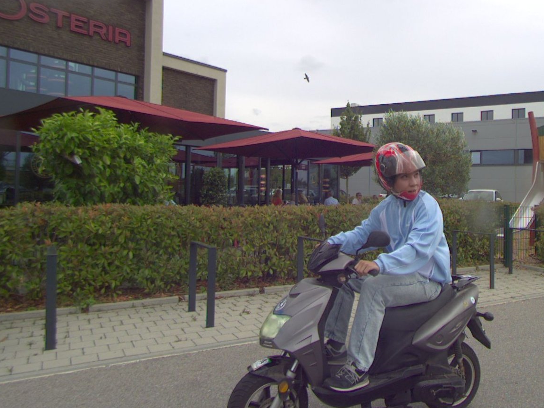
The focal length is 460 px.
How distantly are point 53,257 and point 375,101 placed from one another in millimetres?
69527

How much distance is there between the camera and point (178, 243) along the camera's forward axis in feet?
21.2

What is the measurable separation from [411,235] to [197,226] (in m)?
3.88

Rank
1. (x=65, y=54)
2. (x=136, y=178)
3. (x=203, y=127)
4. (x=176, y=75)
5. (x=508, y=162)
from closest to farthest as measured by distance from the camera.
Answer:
(x=136, y=178)
(x=203, y=127)
(x=65, y=54)
(x=176, y=75)
(x=508, y=162)

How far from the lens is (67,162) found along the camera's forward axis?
656cm

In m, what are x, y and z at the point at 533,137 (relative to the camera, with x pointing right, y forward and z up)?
(7.59, 12.68, 1.85)

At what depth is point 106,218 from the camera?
6067 millimetres

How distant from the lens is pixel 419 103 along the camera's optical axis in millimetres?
66562

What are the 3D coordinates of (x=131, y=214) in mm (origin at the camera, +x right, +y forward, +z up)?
(-1697, 5948, -118)

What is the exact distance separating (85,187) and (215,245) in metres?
1.99

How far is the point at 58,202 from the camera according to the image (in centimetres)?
682

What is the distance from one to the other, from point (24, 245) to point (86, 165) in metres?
1.30

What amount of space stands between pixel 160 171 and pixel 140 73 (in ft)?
45.5

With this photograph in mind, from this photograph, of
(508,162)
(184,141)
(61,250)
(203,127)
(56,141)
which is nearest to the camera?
(61,250)

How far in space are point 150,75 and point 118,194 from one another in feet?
45.3

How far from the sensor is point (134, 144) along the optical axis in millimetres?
6862

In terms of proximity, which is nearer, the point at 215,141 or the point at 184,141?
the point at 215,141

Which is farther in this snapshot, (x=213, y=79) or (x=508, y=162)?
(x=508, y=162)

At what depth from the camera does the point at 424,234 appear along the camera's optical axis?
8.97ft

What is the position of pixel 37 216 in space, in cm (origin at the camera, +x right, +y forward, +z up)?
(-266, 570, -13)

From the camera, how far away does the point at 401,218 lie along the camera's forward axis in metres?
3.02

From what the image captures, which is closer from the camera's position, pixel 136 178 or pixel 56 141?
pixel 56 141

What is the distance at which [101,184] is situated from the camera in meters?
6.50
